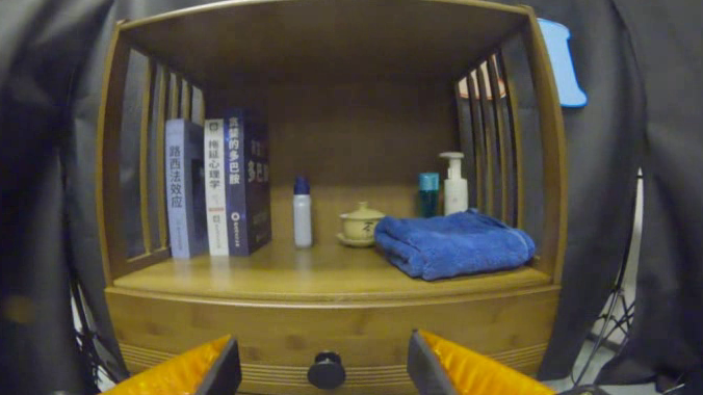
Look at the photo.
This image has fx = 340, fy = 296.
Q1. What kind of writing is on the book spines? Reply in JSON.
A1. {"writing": "Chinese characters"}

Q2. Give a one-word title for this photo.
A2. Shelf

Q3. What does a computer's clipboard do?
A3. It temporarily holds copied or cut content so that you can paste it elsewhere.

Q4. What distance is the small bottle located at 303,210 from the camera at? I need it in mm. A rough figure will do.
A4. From the lens, the small bottle located at 303,210 is about 576 millimetres away.

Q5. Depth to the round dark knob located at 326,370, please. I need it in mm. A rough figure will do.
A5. The estimated depth of the round dark knob located at 326,370 from the camera is 280 millimetres.

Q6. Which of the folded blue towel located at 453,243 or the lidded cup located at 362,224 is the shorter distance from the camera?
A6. Comparing the folded blue towel located at 453,243 and the lidded cup located at 362,224, the smaller distance from the camera belongs to the folded blue towel.

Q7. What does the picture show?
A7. A wooden cabinet holds books, bottles, a small lidded pot and a folded blue cloth, with two orange gripper fingers in front.

